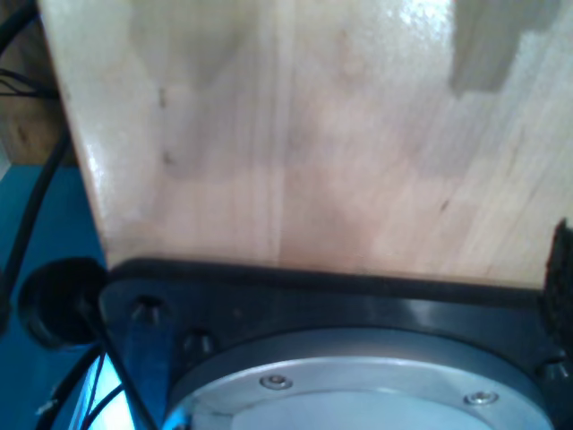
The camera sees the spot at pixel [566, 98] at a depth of 96 millimetres.
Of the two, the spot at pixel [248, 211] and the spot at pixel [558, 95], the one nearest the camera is the spot at pixel [558, 95].
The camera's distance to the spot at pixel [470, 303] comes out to 129 millimetres.
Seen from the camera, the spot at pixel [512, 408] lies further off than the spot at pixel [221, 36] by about 56 millimetres.
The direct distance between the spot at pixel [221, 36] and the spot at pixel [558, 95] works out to 59 millimetres.
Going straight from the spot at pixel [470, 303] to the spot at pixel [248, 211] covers 57 millimetres.
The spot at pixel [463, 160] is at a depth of 106 millimetres.
